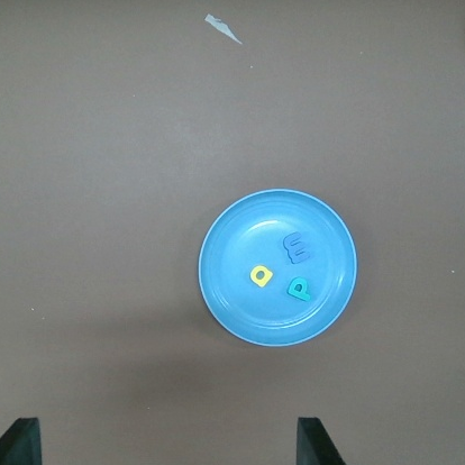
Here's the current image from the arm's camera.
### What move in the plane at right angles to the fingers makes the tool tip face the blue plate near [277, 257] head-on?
11.2cm to the right, 3.4cm up

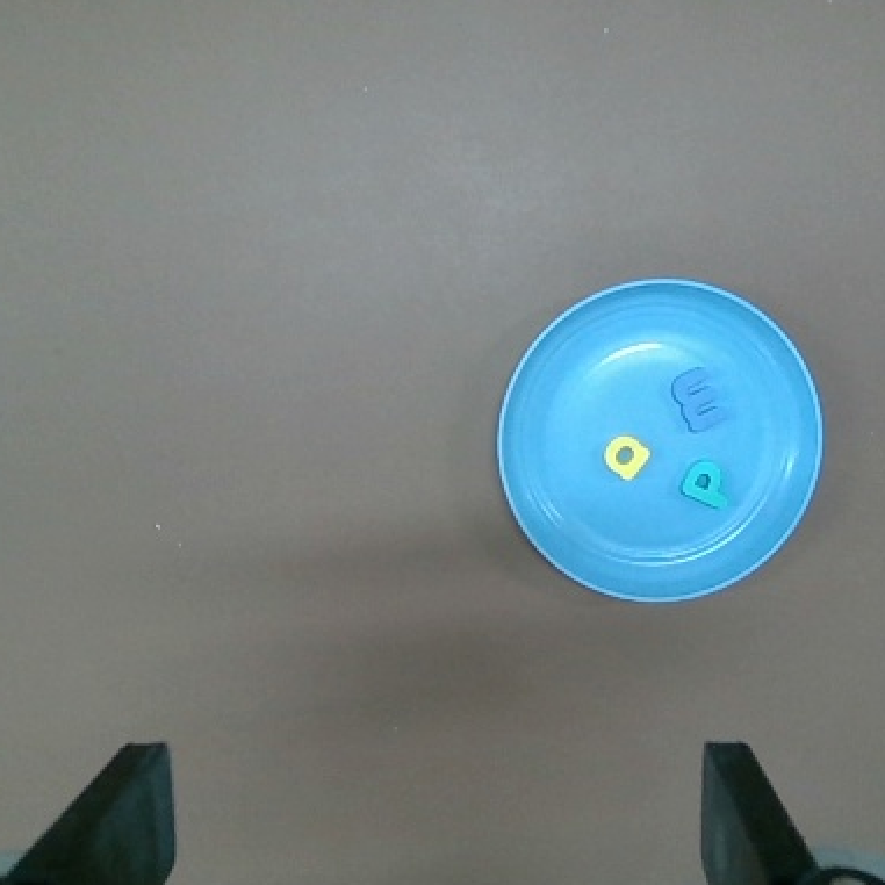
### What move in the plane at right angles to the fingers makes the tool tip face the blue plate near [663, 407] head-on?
11.3cm to the right, 3.7cm up

